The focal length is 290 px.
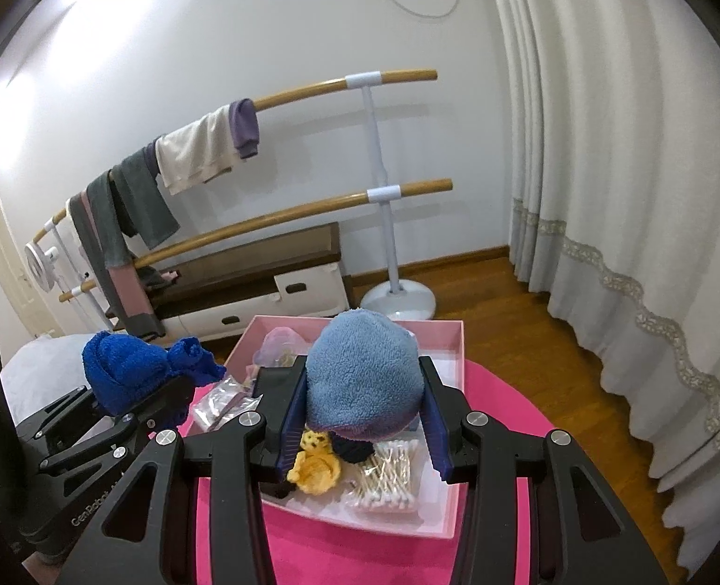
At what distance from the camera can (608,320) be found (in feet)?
2.75

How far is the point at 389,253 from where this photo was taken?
1.35 metres

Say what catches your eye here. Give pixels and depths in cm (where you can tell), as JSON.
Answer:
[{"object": "yellow plush toy", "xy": [315, 466], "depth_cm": 23.8}, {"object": "pink box", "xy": [452, 336], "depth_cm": 34.1}, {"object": "round pink table", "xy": [345, 555]}, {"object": "light blue fleece cloth", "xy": [365, 369], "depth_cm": 9.5}]

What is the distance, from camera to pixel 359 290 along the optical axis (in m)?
1.71

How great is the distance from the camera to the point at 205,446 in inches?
2.66

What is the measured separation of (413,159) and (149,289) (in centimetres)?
155.2

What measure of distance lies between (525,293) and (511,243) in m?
0.33

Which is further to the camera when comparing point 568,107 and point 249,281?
point 249,281

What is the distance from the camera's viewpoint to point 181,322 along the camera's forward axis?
4.292ft

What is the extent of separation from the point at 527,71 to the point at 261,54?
1.12 meters

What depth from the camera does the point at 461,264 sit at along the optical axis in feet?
5.64

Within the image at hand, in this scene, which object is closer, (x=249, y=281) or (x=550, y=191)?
(x=550, y=191)

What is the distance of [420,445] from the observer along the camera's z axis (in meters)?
0.24

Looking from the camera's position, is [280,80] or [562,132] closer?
[562,132]

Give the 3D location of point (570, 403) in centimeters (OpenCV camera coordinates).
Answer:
(84.4, 44.7, 87.4)

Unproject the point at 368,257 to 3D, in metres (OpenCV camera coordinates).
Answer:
(0.051, -0.202, 1.659)

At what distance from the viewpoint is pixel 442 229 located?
1.61 meters

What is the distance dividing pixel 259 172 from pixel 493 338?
1372 mm
